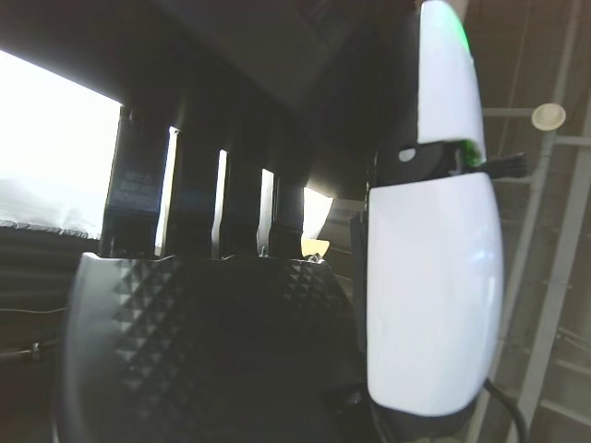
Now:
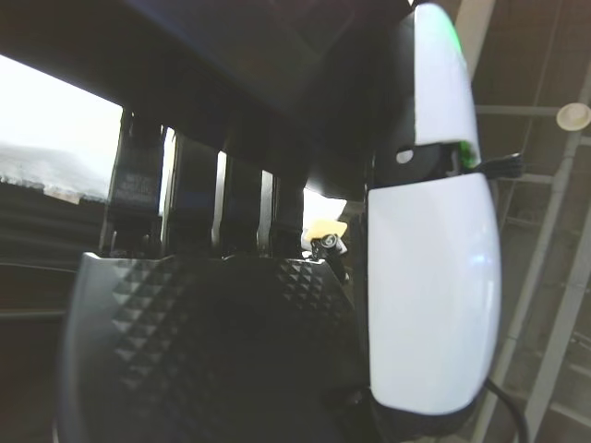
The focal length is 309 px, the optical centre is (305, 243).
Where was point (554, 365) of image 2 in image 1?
[541, 361]
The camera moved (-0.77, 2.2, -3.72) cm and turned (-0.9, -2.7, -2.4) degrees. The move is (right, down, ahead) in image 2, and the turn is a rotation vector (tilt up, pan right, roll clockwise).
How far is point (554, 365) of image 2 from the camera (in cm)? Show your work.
Same point in image 1: (541, 361)
Lens distortion: too large to triangulate
Depth by eye ≈ 197.5 cm
